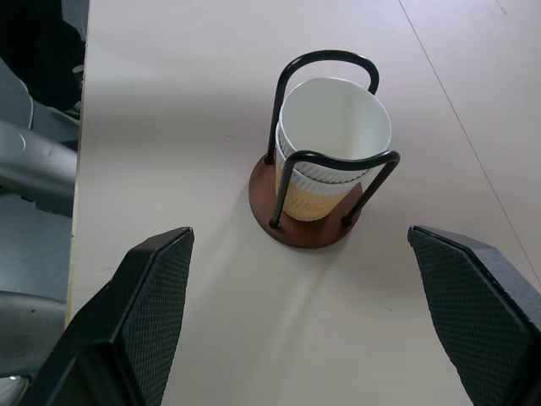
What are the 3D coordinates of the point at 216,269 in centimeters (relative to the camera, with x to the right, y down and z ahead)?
(-4.3, 5.7, 28.1)

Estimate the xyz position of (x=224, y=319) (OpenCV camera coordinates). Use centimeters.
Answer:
(-3.4, 9.3, 26.6)

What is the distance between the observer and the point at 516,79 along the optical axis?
42.1 cm

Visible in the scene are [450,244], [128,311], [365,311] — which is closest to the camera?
[128,311]

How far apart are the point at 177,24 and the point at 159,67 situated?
71 millimetres

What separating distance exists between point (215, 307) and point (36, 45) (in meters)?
0.970

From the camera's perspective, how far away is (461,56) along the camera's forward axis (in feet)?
1.406

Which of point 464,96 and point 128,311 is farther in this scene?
point 464,96

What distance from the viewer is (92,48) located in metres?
0.369

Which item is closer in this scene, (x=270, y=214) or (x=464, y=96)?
(x=270, y=214)

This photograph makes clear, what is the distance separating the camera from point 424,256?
9.6 centimetres

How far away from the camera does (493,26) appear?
46.2 centimetres

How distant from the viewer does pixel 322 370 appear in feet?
0.842

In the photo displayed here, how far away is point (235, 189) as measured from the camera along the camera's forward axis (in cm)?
31.3

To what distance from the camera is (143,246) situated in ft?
0.271

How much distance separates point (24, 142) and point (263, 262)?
0.422 m

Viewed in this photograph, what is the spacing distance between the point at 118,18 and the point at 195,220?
27.5 centimetres

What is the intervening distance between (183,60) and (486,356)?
385mm

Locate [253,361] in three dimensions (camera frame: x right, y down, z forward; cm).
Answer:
(-1.1, 12.3, 25.5)

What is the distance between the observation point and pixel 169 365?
0.080 m

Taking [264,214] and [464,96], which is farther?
[464,96]

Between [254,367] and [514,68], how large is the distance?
0.478m

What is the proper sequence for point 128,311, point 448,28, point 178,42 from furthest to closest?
point 448,28 → point 178,42 → point 128,311
